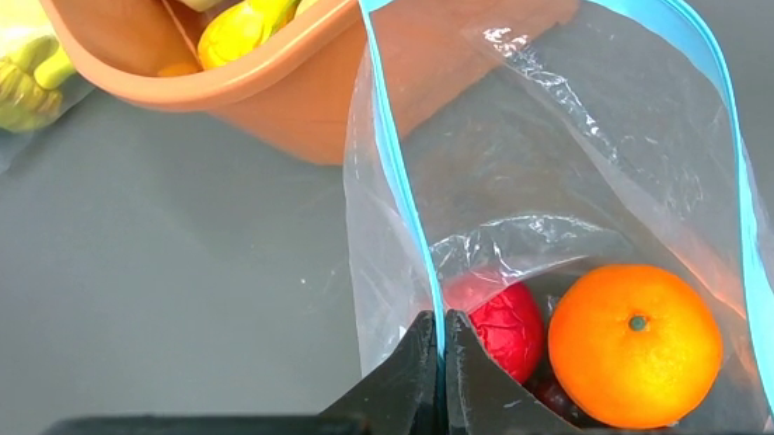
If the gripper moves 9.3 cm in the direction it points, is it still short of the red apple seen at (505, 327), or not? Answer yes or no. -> no
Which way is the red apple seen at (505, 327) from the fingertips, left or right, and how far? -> Just about 3.0 cm to the right.
